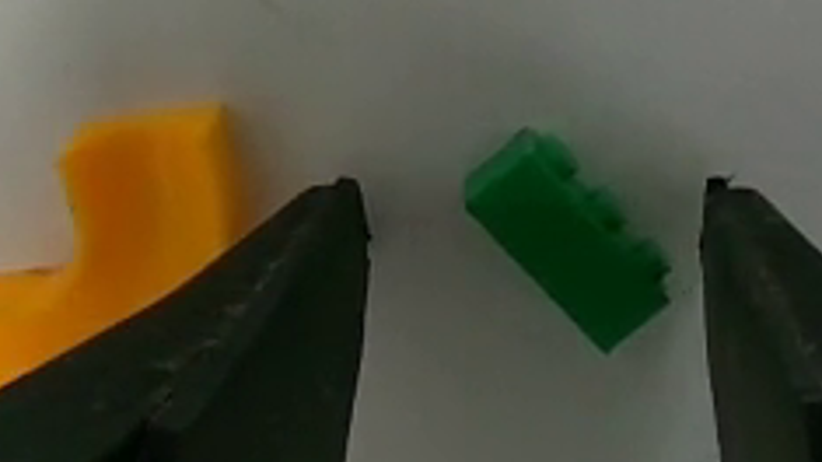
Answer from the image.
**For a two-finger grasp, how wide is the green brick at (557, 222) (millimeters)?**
13

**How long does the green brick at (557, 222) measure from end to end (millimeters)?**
25

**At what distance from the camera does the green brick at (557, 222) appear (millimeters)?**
149

